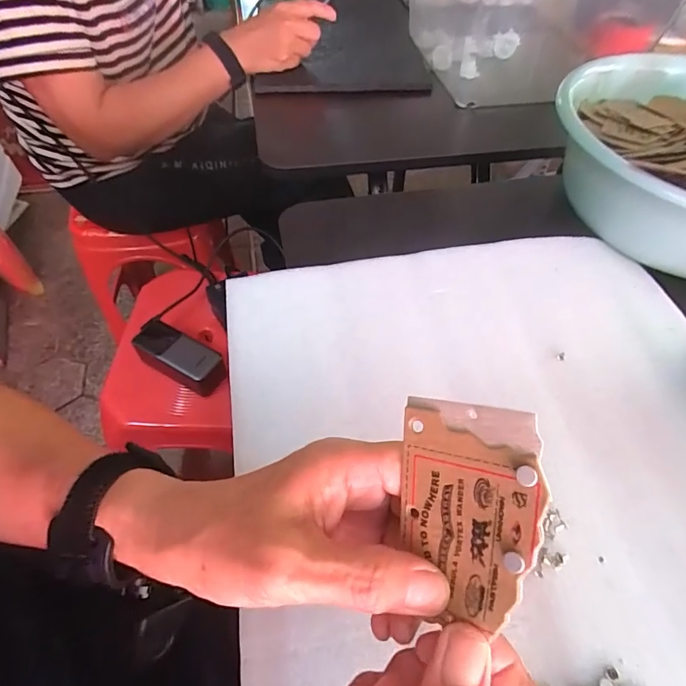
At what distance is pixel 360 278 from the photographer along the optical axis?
37.1 centimetres

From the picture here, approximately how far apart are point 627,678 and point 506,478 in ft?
0.525

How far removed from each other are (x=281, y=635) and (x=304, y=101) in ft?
2.062

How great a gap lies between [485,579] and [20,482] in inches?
8.75

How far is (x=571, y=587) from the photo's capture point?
0.240 metres

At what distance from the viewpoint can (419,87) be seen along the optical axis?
63.1 cm

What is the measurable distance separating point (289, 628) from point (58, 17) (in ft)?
2.299

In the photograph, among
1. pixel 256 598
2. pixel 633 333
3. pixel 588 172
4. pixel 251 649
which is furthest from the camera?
pixel 588 172

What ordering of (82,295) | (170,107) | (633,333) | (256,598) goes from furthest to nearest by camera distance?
(82,295), (170,107), (633,333), (256,598)

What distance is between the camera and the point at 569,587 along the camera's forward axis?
24.0 cm

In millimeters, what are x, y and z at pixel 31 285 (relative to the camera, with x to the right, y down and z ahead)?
(-955, -174, 1353)

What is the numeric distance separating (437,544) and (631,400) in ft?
0.751

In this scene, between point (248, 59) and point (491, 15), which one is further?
point (491, 15)

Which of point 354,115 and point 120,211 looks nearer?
point 354,115

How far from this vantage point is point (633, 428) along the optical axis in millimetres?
302

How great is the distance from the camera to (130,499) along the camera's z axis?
19.7 centimetres

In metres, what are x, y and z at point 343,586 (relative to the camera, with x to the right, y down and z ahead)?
(0.000, 0.086, 0.152)

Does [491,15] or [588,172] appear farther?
[491,15]

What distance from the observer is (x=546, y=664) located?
21.9 centimetres

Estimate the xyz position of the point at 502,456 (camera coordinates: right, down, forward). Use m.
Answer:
(0.058, 0.041, 0.155)

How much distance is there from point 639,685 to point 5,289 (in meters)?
1.662

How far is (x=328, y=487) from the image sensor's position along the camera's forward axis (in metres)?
0.173

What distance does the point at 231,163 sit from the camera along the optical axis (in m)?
0.799
